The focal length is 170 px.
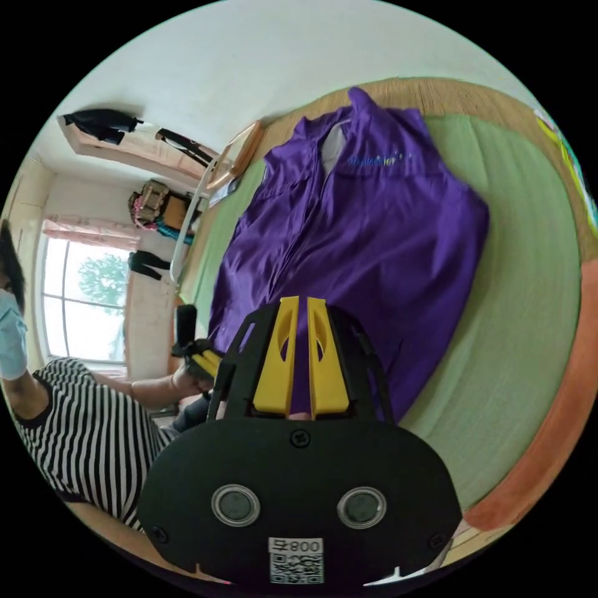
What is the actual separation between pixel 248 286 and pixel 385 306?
1.046 feet

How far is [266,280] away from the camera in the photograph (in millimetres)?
383

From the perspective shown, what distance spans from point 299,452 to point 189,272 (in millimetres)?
1118

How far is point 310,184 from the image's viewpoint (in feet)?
1.154

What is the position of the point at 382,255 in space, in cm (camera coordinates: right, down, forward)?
(12.1, -7.3, 24.4)

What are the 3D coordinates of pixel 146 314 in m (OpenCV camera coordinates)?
(-3.004, 0.205, 2.547)

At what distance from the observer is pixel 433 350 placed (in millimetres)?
192

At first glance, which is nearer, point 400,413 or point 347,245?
point 400,413

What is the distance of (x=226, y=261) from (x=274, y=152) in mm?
417

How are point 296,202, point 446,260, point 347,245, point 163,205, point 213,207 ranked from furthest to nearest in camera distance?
point 163,205, point 213,207, point 296,202, point 347,245, point 446,260

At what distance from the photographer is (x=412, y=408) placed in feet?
0.659

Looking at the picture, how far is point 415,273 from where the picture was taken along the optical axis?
0.219m

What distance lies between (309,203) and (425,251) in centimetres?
25.3

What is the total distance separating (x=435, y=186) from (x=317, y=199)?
9.06 inches

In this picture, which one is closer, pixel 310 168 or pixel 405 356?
pixel 405 356

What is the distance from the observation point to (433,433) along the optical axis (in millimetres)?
172

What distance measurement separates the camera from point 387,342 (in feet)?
0.761

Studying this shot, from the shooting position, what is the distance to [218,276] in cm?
53.5

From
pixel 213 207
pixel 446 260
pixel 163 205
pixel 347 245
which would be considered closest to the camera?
pixel 446 260

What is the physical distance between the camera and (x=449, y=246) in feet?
0.605

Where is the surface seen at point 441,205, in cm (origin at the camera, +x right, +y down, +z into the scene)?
(21.2, -14.9, 19.0)

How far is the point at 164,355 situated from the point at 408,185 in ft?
14.686
